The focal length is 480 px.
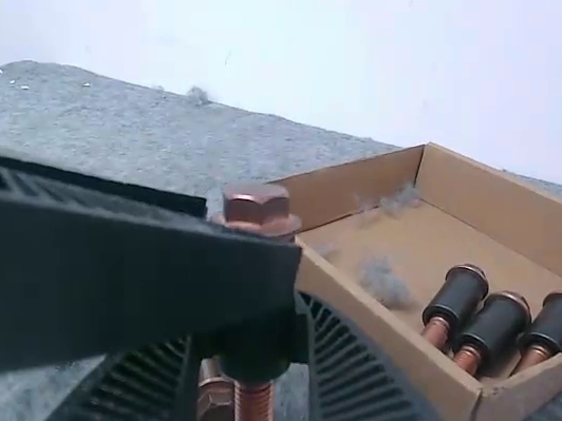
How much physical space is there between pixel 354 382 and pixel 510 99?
36.7 centimetres

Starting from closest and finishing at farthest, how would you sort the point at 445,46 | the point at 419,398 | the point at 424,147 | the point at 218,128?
1. the point at 419,398
2. the point at 424,147
3. the point at 445,46
4. the point at 218,128

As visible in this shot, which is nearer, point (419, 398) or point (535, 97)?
point (419, 398)

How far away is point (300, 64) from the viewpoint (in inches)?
18.33

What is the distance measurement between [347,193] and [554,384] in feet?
0.543

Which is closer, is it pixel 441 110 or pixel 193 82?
pixel 441 110

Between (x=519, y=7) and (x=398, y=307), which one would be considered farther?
(x=519, y=7)

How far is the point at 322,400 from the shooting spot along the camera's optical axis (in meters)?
0.085

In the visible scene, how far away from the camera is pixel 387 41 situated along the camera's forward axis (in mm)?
416

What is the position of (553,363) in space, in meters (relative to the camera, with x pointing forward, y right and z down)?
(0.162, 0.092, 0.052)

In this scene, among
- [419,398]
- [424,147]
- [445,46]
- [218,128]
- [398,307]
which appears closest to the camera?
[419,398]

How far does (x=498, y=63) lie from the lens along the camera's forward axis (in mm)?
381

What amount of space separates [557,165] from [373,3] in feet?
0.674

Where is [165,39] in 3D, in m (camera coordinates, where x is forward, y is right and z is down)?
(0.532, -0.130, -0.192)

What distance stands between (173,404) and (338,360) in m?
0.032

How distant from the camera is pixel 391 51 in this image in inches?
16.43

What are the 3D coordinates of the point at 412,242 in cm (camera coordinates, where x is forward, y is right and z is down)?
(29.7, 8.2, 2.0)

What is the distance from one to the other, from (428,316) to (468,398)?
8.0 centimetres

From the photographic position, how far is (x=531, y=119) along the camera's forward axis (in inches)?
15.18

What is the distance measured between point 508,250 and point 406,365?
160 mm

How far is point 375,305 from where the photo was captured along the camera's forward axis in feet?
0.579

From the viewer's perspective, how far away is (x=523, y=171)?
406mm

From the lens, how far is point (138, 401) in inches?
3.26
